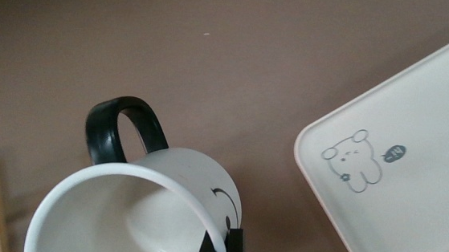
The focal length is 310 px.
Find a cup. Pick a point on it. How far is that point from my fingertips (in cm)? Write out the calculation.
Where the fingertips would meet: at (225, 247), depth ≈ 16.4 cm
Cup: at (118, 218), depth ≈ 19.4 cm
Ahead = object depth − fingertip depth = 19.4 − 16.4 = 3.0 cm
Right of the fingertips ≈ -6.9 cm
Down from the fingertips ≈ -0.7 cm
Straight-line distance = √(ahead² + right² + down²) = √(3.0² + (-6.9)² + (-0.7)²) = 7.6 cm
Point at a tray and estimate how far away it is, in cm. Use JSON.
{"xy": [400, 164], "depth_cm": 35.9}
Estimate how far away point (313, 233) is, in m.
0.362
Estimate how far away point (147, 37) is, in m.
0.393
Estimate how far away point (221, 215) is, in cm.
15.2
